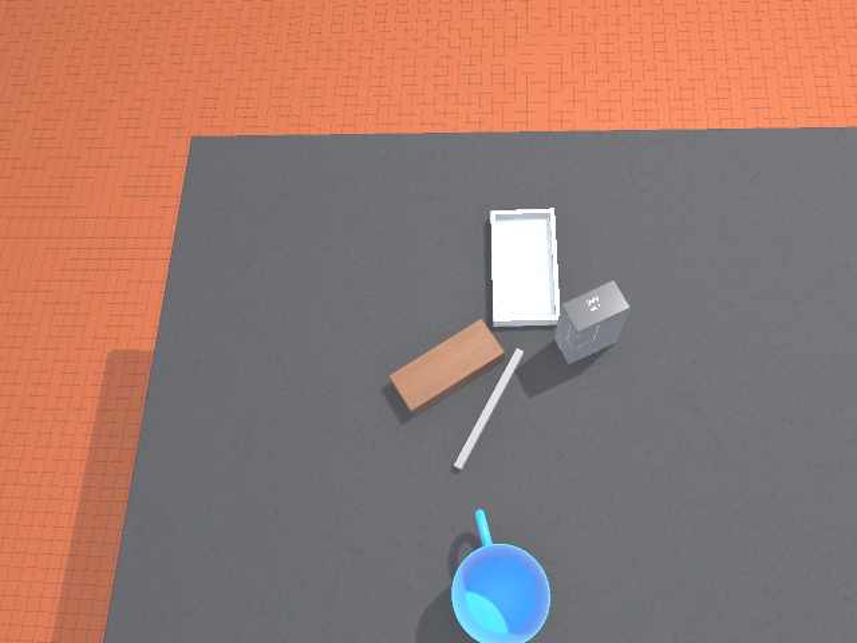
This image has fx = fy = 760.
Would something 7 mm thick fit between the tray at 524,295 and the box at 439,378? Yes
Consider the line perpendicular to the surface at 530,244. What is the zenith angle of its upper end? 0 degrees
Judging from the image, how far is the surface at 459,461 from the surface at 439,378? 102 mm
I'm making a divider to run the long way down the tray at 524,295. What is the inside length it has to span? 143 mm
